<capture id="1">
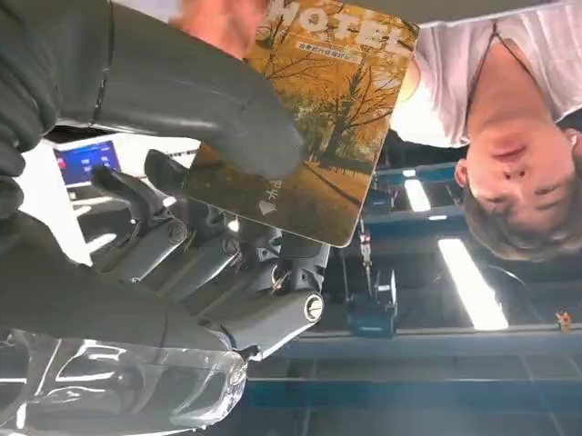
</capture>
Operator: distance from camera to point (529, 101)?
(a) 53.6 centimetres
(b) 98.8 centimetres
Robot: (a) 53.6 centimetres
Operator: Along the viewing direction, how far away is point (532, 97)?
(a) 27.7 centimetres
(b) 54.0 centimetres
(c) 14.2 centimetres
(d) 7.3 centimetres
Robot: (b) 54.0 centimetres
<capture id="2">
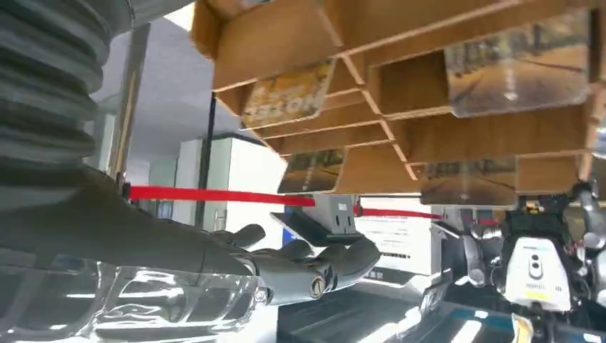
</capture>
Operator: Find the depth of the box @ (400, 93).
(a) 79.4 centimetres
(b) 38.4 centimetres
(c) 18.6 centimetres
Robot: (c) 18.6 centimetres
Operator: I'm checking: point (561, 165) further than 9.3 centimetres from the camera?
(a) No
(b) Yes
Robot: (b) Yes
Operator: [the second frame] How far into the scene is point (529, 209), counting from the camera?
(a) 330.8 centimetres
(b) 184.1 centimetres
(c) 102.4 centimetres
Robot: (b) 184.1 centimetres
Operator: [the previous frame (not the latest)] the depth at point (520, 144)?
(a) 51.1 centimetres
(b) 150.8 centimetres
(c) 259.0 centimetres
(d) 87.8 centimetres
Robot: (a) 51.1 centimetres
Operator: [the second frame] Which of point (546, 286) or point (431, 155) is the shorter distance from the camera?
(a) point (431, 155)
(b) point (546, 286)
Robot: (a) point (431, 155)
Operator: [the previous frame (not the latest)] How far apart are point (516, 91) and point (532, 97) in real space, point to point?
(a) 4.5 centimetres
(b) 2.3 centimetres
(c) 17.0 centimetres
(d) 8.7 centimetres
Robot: (b) 2.3 centimetres
